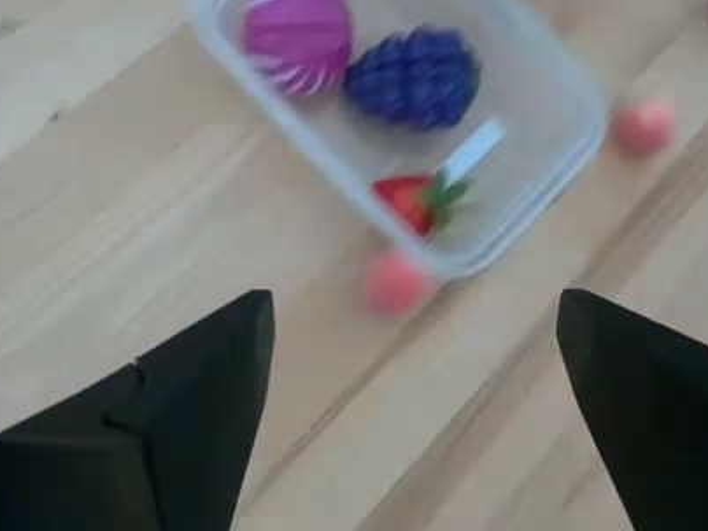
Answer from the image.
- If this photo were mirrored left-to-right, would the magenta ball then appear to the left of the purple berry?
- No.
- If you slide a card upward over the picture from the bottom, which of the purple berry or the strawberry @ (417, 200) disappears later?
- The purple berry.
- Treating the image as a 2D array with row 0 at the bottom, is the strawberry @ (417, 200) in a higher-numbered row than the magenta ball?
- No.
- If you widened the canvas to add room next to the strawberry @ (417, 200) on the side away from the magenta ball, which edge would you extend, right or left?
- Right.
